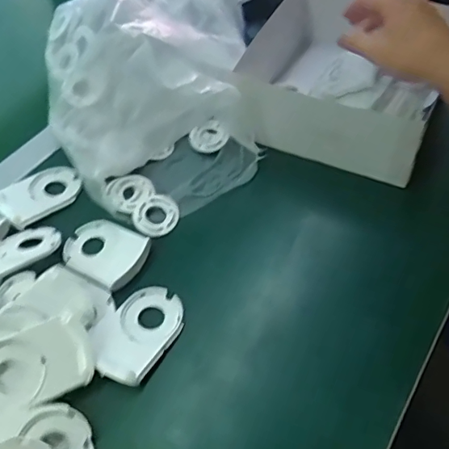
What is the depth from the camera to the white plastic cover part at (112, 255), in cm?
46.9
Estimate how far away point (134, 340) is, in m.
0.404
